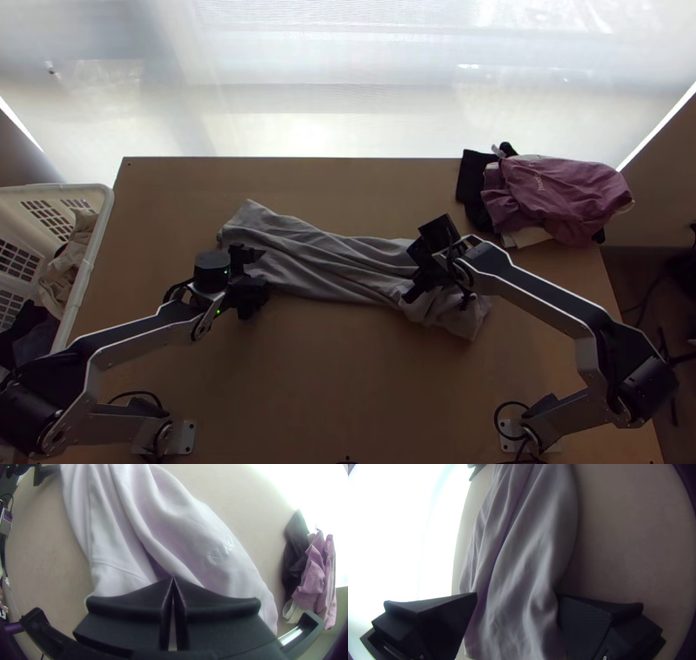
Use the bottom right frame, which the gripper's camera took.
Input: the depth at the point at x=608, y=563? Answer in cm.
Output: Approx. 7.0 centimetres
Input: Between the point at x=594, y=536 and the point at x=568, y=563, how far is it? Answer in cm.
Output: Approx. 3.1 centimetres
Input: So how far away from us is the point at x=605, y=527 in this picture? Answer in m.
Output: Approx. 0.073 metres
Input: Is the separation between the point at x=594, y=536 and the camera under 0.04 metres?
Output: No
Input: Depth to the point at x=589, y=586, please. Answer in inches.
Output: Approx. 3.1 inches
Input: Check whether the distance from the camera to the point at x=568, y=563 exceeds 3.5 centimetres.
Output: Yes
